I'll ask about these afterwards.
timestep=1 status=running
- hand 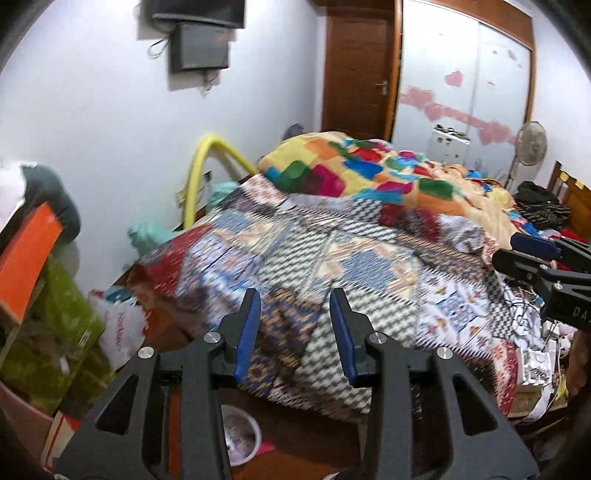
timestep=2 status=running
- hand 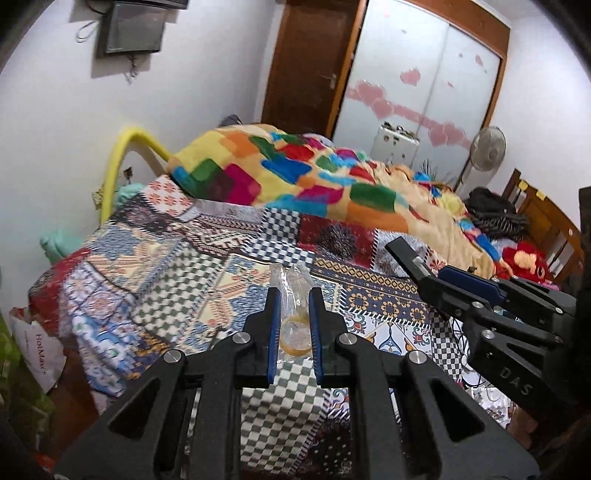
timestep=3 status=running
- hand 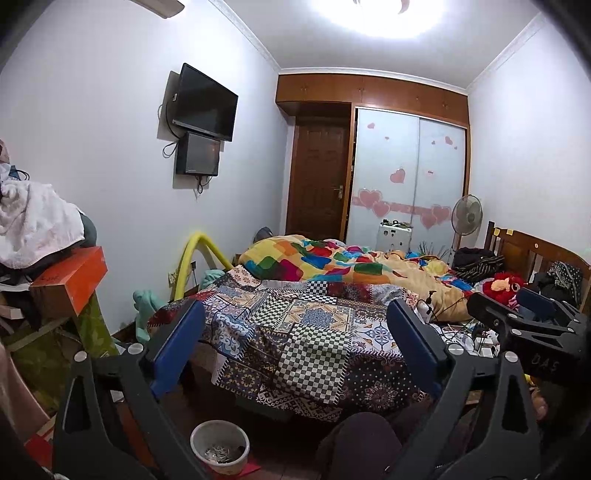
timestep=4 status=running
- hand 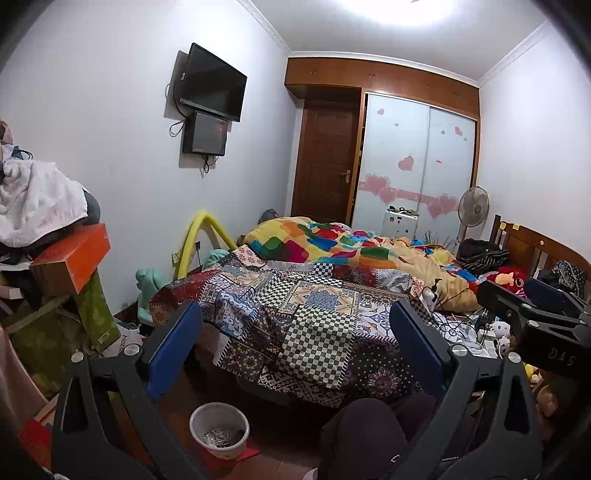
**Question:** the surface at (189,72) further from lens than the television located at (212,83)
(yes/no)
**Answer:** no

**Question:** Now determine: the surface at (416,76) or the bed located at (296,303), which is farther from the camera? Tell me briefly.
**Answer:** Farther: the surface at (416,76)

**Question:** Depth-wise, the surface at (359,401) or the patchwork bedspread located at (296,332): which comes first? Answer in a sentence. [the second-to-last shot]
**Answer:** The closer one is the surface at (359,401).

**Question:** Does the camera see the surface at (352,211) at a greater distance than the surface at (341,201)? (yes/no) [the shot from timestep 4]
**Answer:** no

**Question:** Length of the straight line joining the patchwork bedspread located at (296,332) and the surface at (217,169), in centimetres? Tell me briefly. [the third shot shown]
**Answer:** Around 142.5 centimeters, point to point.

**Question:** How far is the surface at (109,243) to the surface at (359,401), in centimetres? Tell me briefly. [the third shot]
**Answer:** Estimated: 130.7 centimeters.

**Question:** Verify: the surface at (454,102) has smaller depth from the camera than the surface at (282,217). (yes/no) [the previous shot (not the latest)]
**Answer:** yes

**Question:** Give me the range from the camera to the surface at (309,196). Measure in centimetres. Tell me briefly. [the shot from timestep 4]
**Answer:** About 339.0 centimeters from the camera.

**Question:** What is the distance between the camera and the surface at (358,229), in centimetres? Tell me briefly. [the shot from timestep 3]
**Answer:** 263.7 centimeters.

